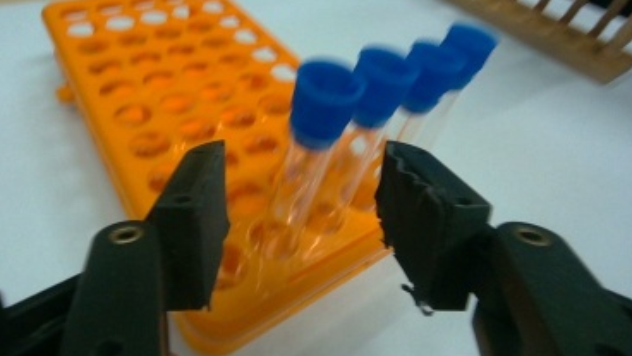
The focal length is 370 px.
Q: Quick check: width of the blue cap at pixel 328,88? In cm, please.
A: 1.4
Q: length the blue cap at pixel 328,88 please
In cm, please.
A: 2.1
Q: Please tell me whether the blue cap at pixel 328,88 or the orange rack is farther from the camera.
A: orange rack
